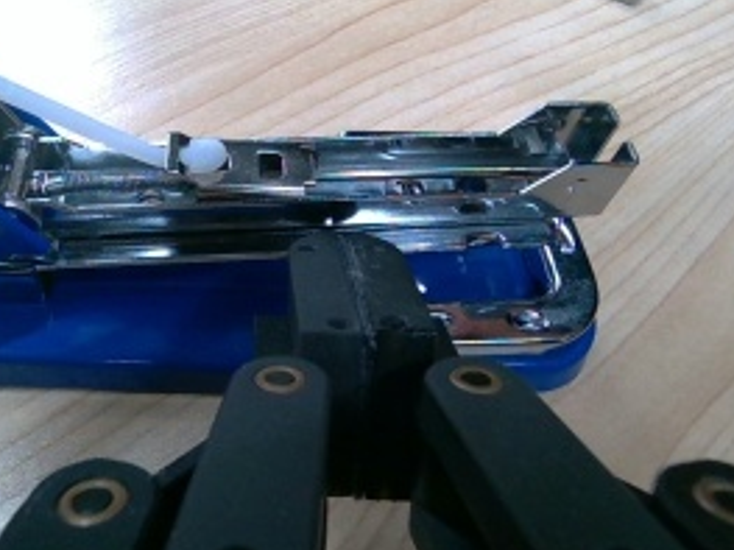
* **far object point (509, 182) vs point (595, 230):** point (595, 230)
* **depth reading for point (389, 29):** 19 centimeters
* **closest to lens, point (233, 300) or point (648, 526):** point (648, 526)
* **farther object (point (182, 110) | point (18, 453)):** point (182, 110)
